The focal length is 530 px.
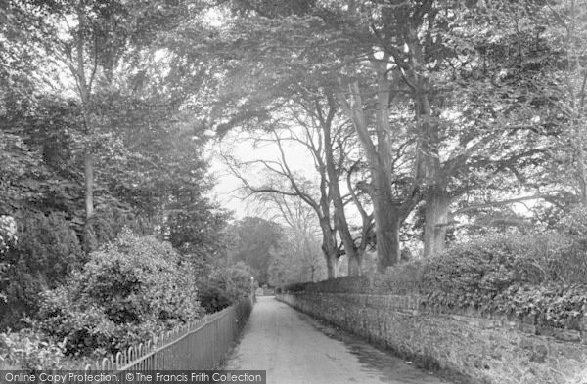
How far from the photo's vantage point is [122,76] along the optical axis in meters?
16.2

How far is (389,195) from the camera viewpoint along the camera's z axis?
1864 centimetres

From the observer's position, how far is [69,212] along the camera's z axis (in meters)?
15.0

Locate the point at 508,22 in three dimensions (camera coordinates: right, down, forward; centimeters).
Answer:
(410, -323, 1015)

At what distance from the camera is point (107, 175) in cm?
1748

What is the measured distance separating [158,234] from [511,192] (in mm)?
12426

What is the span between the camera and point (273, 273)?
256 ft

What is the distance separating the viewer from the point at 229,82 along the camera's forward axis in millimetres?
15422

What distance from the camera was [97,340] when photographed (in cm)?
868

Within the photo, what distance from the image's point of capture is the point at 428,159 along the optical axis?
15.7 metres

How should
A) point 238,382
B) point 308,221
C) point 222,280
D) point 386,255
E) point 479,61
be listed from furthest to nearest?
point 308,221
point 222,280
point 386,255
point 479,61
point 238,382

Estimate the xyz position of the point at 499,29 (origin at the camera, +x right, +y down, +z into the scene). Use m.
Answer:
(3.97, -3.13, 10.24)

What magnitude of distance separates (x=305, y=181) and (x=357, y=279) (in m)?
19.0

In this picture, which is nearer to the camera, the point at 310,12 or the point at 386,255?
the point at 310,12

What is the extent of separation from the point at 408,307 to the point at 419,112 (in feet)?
18.3

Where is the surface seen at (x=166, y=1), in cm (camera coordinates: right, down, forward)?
(-343, -517, 1439)

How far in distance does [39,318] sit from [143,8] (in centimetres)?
812

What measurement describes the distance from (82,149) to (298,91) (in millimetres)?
7081

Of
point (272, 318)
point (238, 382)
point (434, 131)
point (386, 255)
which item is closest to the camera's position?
point (238, 382)

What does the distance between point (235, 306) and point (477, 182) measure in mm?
8822

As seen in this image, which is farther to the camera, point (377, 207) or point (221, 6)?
point (377, 207)

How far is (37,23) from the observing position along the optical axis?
13477mm

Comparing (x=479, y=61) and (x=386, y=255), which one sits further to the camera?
(x=386, y=255)
